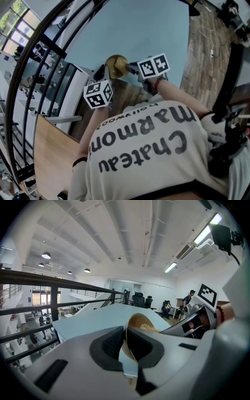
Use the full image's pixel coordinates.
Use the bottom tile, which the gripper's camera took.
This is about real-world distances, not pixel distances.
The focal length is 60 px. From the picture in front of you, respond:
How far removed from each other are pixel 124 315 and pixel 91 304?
2.729 m

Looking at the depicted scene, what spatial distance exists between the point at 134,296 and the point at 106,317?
153.1 centimetres

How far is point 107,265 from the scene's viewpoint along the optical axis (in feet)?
16.789

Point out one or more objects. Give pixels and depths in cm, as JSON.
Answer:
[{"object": "bowl", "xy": [137, 320], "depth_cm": 14.6}]

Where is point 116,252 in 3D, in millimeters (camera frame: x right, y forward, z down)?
(-635, 3573, -3403)

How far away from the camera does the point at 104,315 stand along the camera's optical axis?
1.721ft

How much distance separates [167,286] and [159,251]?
3.135 m

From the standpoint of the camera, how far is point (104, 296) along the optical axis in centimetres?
374.5

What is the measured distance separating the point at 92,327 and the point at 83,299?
677.8cm

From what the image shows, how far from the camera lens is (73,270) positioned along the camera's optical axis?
16.757 ft

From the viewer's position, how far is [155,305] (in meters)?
4.852

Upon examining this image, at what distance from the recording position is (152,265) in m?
4.335

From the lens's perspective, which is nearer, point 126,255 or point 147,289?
point 126,255

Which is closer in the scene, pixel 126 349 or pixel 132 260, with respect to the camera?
pixel 126 349

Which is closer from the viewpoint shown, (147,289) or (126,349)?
(126,349)

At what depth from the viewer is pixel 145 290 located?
4.932 metres

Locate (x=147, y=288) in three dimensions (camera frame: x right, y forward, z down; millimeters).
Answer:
(1943, 4897, -975)

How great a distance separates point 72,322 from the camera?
28.6 cm
